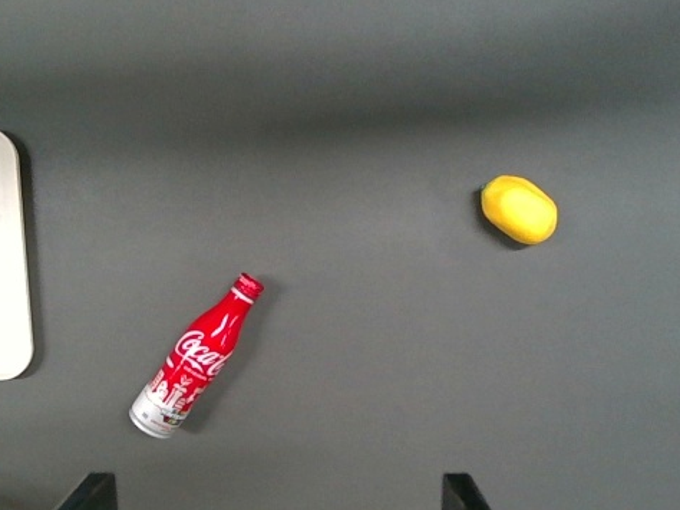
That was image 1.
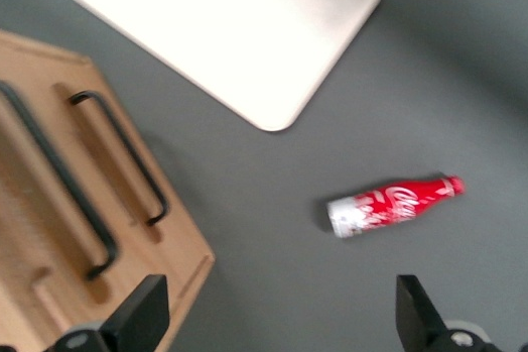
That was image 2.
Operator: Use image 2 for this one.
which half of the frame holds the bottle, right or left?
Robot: right
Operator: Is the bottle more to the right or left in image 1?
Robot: left
